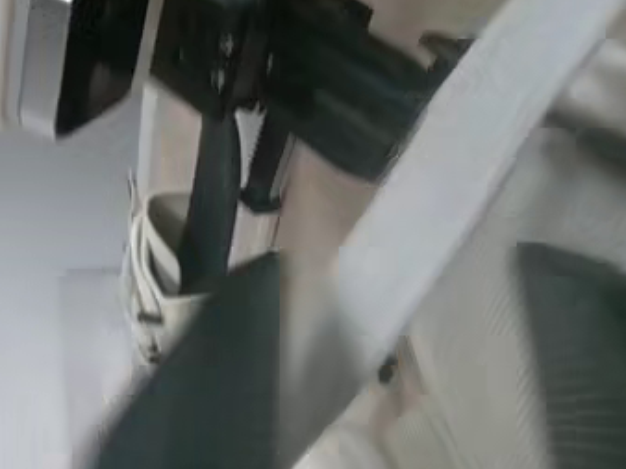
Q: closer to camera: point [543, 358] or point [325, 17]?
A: point [543, 358]
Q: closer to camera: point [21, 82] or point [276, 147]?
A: point [21, 82]
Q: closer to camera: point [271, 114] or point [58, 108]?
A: point [58, 108]
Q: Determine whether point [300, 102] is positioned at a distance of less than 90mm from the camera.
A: No
